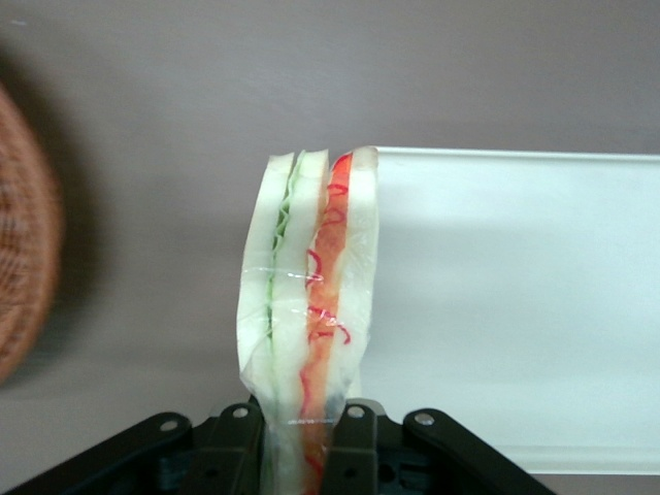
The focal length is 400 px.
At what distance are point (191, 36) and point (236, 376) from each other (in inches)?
10.02

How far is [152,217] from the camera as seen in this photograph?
0.963 feet

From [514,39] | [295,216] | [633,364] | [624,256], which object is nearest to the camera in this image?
[295,216]

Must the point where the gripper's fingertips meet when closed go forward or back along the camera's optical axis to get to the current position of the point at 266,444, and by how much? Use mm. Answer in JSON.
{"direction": "back", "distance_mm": 45}

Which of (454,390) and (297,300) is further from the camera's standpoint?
(454,390)

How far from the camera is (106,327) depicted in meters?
0.313

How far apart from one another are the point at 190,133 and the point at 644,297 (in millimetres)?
366

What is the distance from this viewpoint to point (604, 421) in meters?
0.338

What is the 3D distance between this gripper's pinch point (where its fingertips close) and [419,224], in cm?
17.1

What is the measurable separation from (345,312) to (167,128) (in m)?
0.218

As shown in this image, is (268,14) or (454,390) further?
(454,390)

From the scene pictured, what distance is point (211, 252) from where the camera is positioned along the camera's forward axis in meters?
0.301

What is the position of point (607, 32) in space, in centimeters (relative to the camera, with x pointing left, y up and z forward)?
(-18.6, 14.9, 27.0)

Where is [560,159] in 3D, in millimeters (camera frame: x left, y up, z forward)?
(-165, 68, 287)

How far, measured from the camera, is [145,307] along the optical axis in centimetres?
31.0

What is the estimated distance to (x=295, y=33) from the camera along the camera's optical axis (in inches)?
10.56

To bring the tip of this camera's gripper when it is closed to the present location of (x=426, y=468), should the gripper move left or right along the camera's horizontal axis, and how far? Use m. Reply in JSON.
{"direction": "right", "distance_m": 0.036}

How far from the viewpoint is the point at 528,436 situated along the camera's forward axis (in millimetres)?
341

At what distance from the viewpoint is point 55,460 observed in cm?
34.1

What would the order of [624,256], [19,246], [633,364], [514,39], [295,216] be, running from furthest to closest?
[633,364] → [624,256] → [514,39] → [19,246] → [295,216]

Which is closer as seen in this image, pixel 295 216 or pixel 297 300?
pixel 297 300

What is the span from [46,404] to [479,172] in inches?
15.35

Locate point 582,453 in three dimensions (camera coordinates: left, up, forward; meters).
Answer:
(-0.216, -0.174, 0.345)

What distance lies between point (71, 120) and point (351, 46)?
200 mm

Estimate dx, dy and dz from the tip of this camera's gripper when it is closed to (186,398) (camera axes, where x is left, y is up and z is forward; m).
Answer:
(0.109, -0.068, 0.166)

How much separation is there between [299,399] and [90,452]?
56 mm

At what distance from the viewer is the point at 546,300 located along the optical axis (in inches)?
12.29
